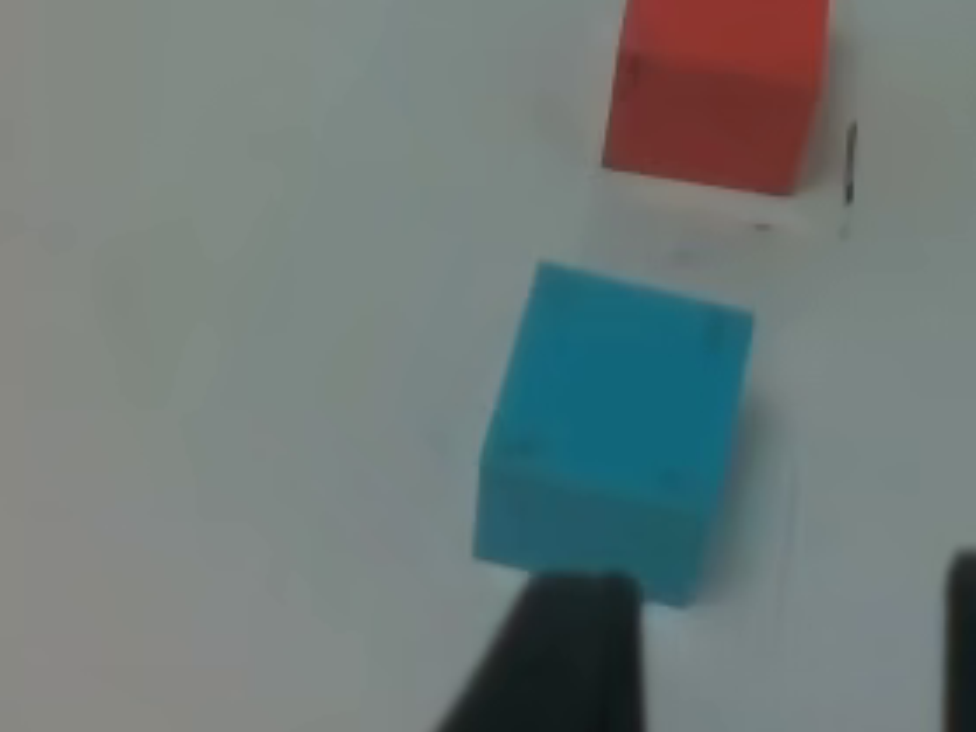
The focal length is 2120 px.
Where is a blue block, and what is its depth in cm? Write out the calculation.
Pixel: (620, 394)
Endpoints: (498, 407), (729, 463)
Apparent size = √((729 - 498)² + (463 - 407)²) = 238 px
True size ≈ 4.0 cm
Distance from the camera = focal length × true size / apparent size = 2120 × 4.0 / 238 = 35.6 cm
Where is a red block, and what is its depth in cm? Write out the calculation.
Pixel: (722, 40)
Endpoints: (624, 34), (825, 66)
Apparent size = √((825 - 624)² + (66 - 34)²) = 204 px
True size ≈ 3.9 cm
Distance from the camera = focal length × true size / apparent size = 2120 × 3.9 / 204 = 40.5 cm
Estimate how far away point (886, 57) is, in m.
0.461
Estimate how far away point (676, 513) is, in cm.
35.4
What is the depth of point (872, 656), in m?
0.373
